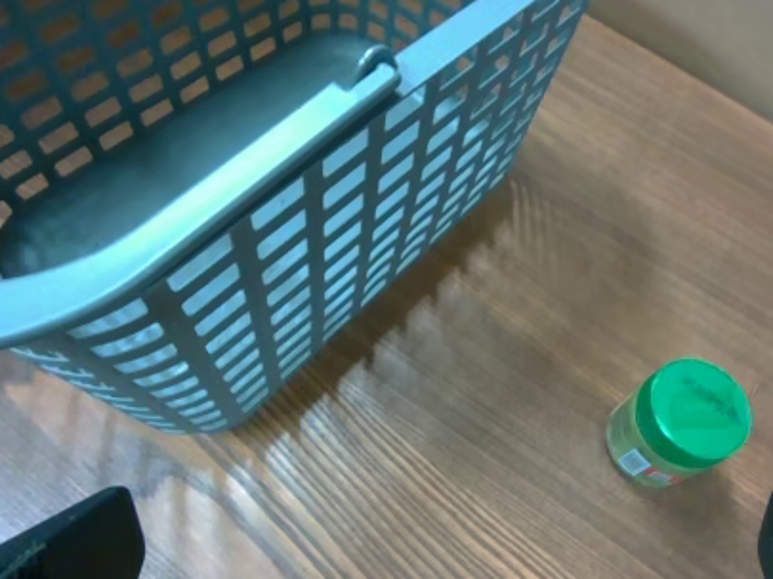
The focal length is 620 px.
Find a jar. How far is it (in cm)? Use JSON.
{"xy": [684, 421], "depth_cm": 37.6}
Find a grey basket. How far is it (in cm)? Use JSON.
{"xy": [170, 144], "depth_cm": 50.7}
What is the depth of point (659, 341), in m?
0.499
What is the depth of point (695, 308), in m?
0.518
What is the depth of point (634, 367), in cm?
48.3
